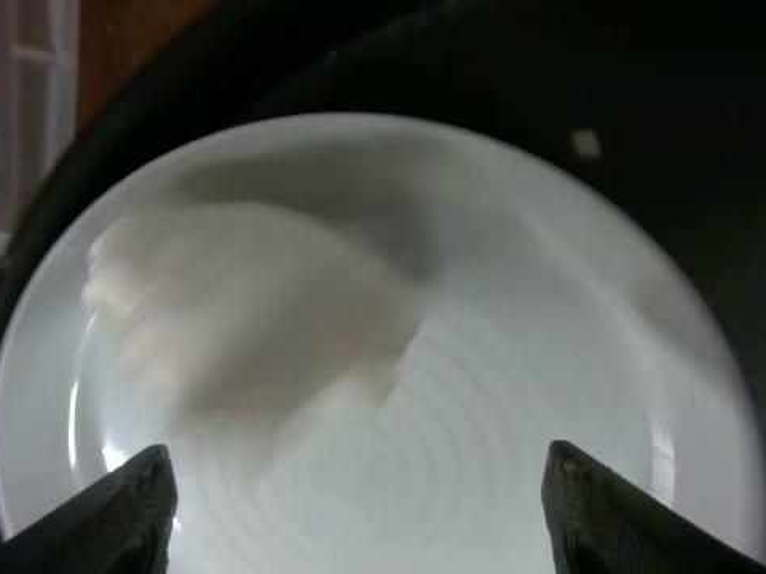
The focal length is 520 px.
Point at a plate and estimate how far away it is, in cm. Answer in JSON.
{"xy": [570, 349], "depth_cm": 13.0}
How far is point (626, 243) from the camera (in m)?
0.112
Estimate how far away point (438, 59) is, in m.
0.124
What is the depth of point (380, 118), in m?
0.111
